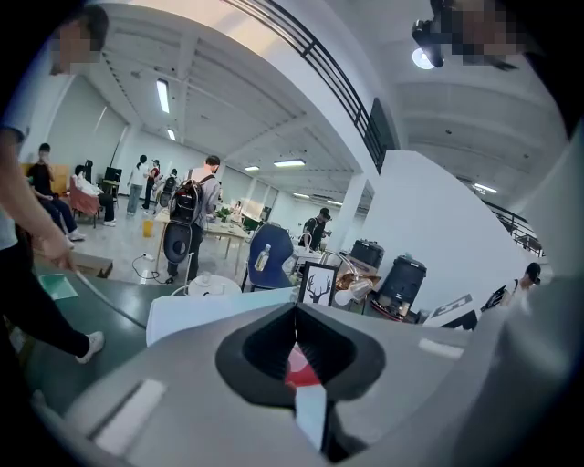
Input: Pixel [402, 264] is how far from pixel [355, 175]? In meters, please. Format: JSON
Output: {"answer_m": 1.866}
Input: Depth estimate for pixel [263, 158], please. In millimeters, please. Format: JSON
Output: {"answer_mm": 3954}
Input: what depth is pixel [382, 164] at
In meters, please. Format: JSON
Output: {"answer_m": 2.827}
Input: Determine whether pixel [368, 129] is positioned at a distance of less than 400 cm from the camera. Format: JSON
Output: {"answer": true}
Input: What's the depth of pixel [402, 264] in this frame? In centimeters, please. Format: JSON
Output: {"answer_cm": 185.0}
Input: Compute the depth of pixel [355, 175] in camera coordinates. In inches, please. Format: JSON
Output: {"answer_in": 98.3}
